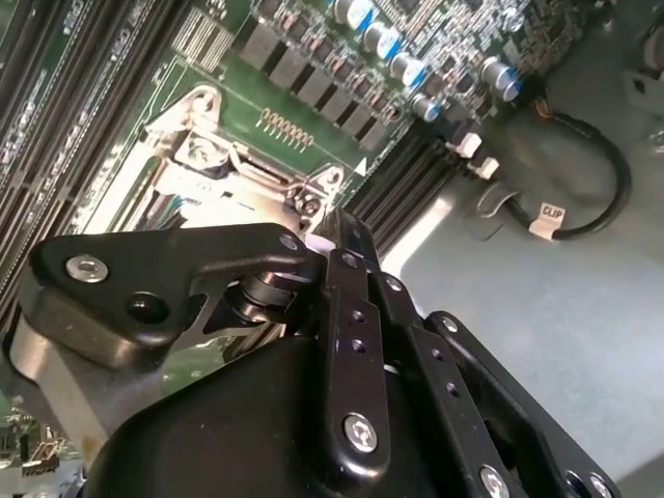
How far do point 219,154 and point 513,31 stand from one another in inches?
4.52

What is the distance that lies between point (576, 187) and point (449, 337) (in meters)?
0.094

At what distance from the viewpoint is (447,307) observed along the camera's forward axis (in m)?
0.185

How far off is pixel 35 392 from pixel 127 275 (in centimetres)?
2.6

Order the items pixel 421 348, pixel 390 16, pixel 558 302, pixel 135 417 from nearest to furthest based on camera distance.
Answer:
pixel 135 417
pixel 421 348
pixel 390 16
pixel 558 302

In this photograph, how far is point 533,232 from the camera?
0.546 ft

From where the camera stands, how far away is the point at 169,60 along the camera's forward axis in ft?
0.340

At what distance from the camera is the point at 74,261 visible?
0.226ft

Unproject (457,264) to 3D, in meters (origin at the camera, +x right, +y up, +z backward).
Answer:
(0.058, -0.007, -0.188)

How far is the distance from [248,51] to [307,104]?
24mm

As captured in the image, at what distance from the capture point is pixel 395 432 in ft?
0.242

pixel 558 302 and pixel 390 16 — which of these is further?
pixel 558 302

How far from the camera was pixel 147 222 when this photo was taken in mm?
128

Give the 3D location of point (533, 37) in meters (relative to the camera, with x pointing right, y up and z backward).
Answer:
(0.077, 0.080, -0.155)

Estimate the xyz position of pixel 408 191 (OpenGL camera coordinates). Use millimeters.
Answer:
(33, 24, -174)

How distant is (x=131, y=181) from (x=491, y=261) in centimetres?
14.3

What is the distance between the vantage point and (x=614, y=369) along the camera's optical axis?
0.459 ft

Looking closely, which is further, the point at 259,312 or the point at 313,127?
the point at 313,127

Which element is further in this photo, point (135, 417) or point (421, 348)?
point (421, 348)

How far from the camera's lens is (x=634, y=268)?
14.2 centimetres

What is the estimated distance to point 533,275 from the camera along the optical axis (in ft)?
0.540

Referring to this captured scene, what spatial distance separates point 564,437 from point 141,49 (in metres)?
0.132

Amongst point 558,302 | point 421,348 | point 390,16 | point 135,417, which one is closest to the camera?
point 135,417
